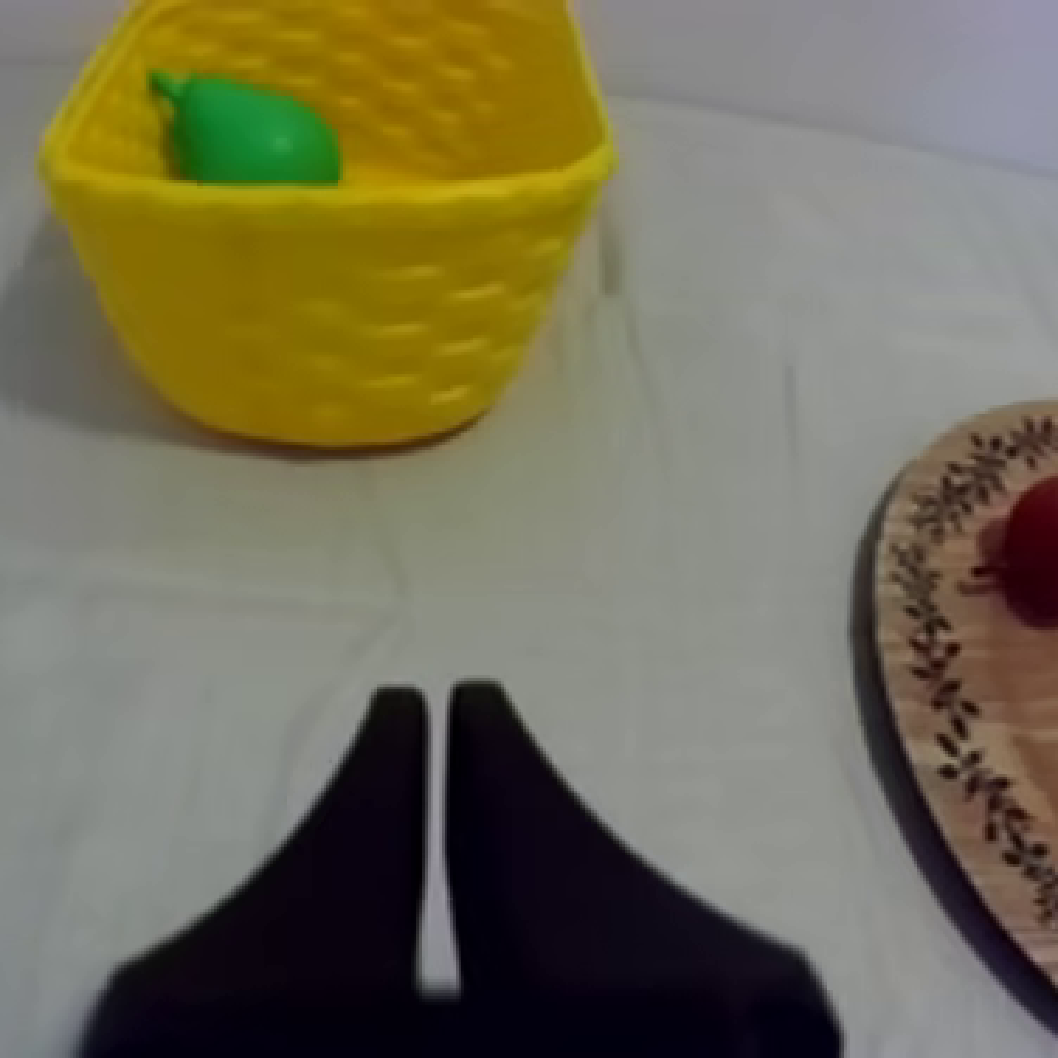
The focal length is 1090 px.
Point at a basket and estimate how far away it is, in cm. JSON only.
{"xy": [333, 294], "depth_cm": 34.1}
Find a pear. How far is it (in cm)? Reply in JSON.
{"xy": [246, 133], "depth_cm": 44.1}
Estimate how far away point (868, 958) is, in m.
0.27
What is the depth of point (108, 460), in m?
0.40
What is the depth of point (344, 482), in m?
0.40
